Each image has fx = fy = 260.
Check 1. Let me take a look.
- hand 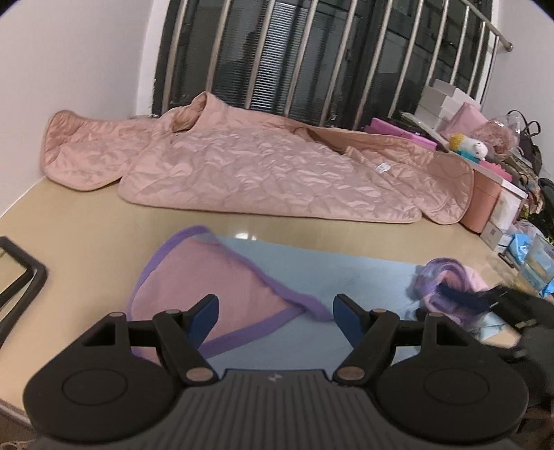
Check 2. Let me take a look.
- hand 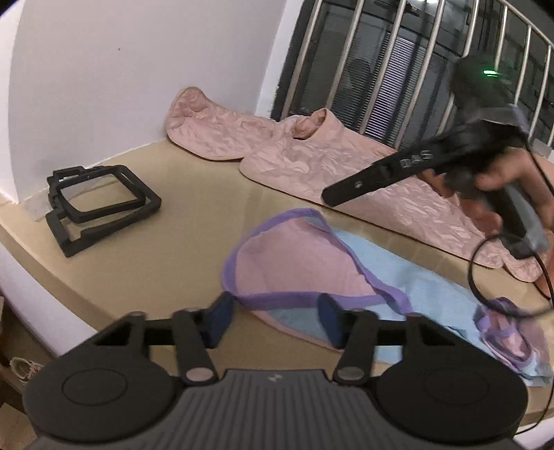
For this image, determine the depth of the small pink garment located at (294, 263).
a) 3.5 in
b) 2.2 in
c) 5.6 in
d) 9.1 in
d

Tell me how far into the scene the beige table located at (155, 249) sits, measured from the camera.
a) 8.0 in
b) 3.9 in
a

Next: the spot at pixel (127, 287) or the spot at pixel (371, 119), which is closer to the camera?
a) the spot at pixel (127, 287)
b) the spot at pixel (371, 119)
a

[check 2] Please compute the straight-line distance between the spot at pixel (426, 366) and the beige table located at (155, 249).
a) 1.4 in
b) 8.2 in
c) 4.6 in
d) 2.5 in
b

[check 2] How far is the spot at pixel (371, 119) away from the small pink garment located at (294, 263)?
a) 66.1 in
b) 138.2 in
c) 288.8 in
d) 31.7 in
d

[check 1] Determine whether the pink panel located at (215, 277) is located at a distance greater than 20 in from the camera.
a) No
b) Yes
a

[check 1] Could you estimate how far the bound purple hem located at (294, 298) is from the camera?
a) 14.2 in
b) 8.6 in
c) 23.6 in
b

